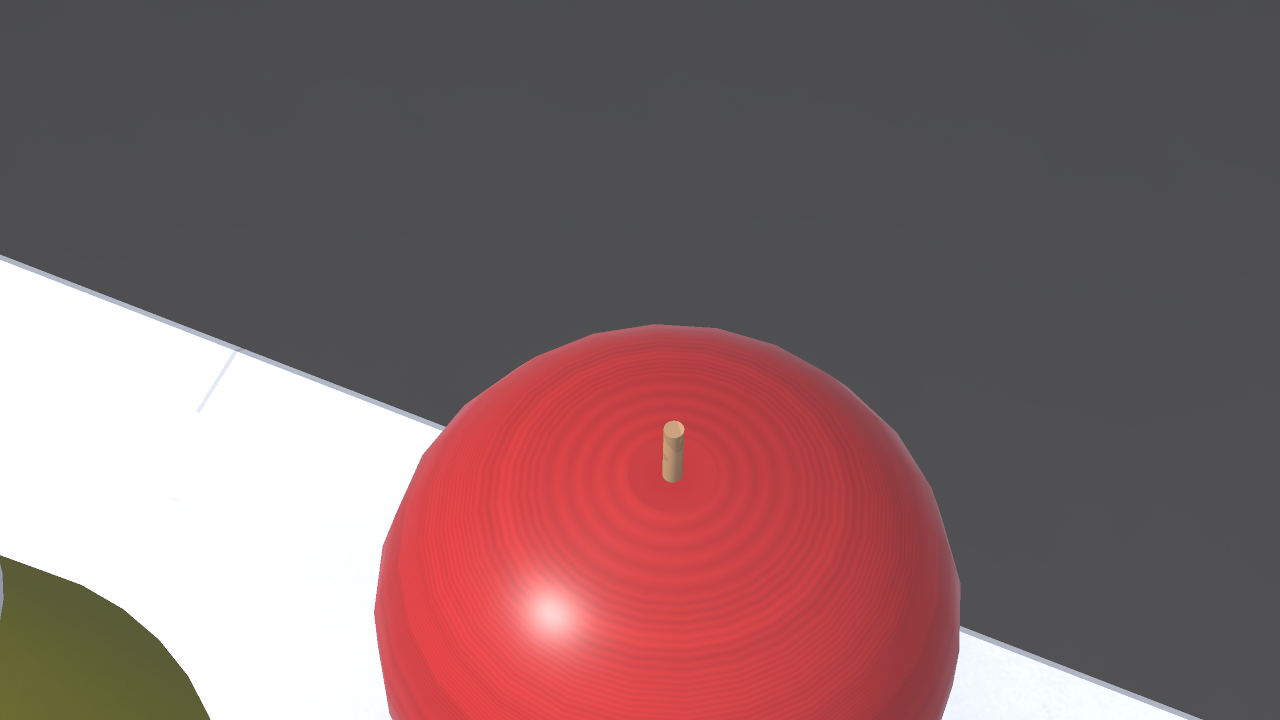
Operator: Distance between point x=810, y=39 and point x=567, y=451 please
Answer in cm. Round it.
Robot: 104
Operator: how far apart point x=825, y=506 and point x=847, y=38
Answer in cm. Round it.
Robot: 104
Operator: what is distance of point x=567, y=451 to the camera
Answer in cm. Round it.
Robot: 41
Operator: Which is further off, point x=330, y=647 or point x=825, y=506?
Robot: point x=330, y=647
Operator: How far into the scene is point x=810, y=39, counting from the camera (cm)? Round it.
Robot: 143
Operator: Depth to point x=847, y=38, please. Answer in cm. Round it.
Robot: 143
